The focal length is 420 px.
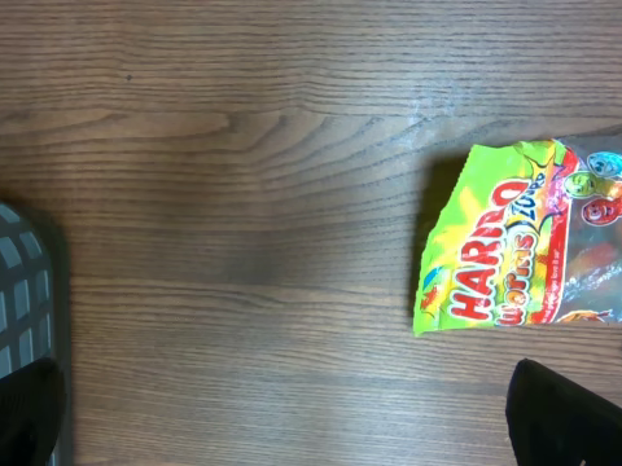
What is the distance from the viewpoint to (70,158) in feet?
0.959

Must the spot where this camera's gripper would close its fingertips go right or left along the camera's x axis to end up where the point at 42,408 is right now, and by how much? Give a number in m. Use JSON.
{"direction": "left", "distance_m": 0.046}

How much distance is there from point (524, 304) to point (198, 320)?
22.7 centimetres

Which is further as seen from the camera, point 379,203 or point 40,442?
point 379,203

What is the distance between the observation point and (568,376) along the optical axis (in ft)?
1.052

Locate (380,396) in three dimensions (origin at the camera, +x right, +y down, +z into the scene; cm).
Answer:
(5.2, 12.6, 32.7)

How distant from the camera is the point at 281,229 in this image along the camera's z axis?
0.301 metres

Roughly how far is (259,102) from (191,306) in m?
0.157

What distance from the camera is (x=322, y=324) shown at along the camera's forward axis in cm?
31.5

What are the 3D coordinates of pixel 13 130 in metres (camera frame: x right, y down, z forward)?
(-0.216, -0.075, 0.289)

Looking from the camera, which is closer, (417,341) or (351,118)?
(351,118)

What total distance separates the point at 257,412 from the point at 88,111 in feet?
0.852

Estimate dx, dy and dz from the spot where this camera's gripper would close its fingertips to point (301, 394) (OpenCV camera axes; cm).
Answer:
(0.0, 9.2, 23.3)

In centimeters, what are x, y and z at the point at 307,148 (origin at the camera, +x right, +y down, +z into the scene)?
(-0.3, -5.8, 28.9)

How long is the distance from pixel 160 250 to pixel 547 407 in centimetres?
27.3

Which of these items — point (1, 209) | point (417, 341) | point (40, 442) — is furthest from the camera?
point (417, 341)

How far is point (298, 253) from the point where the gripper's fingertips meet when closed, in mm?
210

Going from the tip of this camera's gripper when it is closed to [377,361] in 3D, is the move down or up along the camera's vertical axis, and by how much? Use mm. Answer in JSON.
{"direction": "down", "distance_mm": 63}

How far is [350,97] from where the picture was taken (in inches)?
11.10

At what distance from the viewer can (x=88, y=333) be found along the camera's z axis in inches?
12.60

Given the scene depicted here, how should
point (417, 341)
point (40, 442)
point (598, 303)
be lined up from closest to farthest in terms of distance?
point (40, 442)
point (598, 303)
point (417, 341)

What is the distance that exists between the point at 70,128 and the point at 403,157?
235 millimetres

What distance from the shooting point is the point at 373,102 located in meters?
0.282

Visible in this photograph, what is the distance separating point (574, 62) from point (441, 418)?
264 mm

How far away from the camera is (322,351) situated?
32.0 cm

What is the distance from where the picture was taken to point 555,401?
0.081 m

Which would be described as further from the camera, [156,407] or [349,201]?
[156,407]
